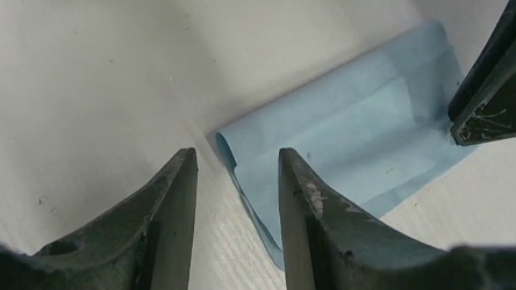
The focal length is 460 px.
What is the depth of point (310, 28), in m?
0.213
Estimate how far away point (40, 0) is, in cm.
17.4
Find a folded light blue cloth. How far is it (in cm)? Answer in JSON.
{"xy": [364, 124], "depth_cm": 20.9}
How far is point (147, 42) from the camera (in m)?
0.185
